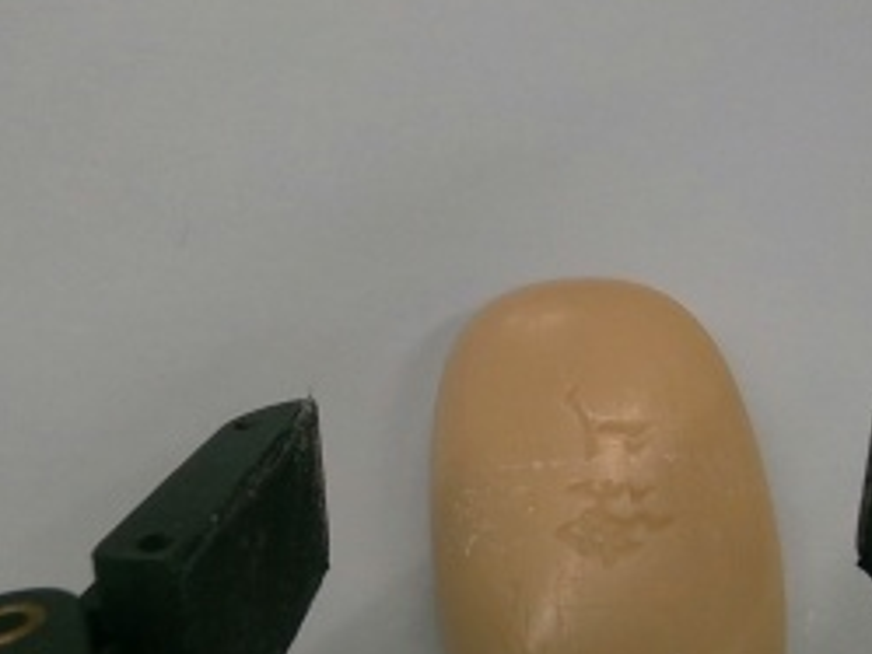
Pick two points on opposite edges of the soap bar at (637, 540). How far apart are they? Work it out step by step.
True span ≈ 5.7 cm
Edges: (432, 540), (779, 540)
Span in the image = 779 − 432 = 347 px
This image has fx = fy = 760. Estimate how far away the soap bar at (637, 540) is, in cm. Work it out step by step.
Depth = focal length × true span / span in the image = 760 × 5.7 / 347 = 12.5 cm
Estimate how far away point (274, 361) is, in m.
0.163
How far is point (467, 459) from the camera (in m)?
0.131
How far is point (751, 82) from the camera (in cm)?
20.3
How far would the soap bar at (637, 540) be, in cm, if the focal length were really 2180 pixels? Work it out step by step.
Depth = focal length × true span / span in the image = 2180 × 5.7 / 347 = 35.8 cm
